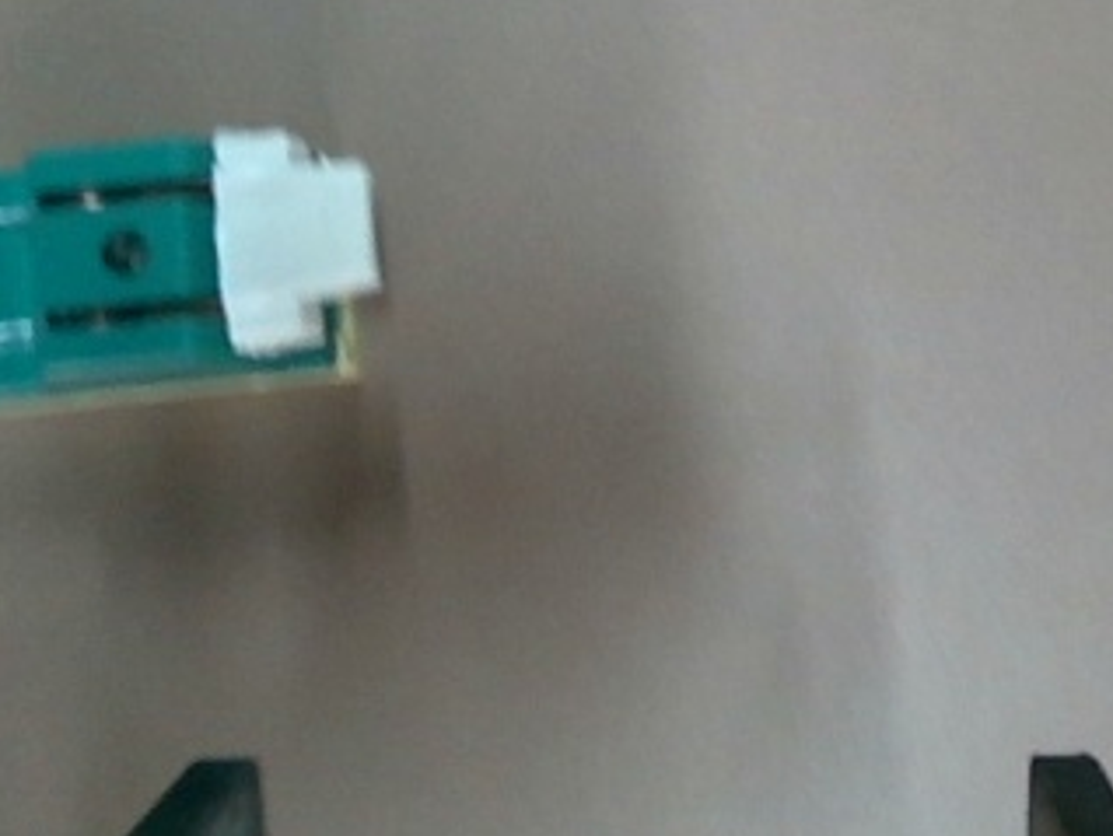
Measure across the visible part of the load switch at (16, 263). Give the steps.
Physical span ~ 4.3 cm
Edge pixels: (7, 174), (32, 400)
Span in the image = sqrt((32 - 7)**2 + (400 - 174)**2) = 227 px
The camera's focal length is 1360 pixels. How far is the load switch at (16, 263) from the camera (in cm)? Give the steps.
Depth = focal length * physical span / span in the image = 1360 * 4.3 / 227 = 25.8 cm
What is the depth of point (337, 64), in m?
0.29
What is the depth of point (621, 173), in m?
0.29
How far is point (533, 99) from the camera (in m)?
0.29
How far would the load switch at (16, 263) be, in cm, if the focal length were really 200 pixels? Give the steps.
Depth = focal length * physical span / span in the image = 200 * 4.3 / 227 = 3.8 cm
